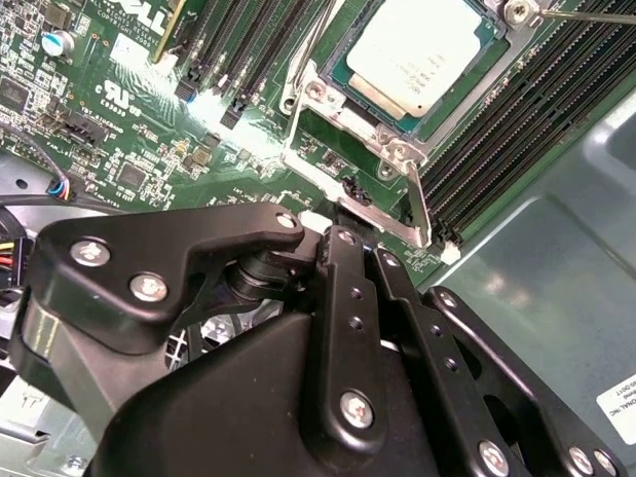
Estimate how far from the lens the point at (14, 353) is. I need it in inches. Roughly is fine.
3

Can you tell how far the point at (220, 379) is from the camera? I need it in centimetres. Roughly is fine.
6

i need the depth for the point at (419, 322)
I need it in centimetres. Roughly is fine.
10

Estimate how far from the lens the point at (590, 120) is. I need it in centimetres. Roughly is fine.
18

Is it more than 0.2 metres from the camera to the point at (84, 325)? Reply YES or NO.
NO

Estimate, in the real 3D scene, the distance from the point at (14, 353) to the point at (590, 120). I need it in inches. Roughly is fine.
9

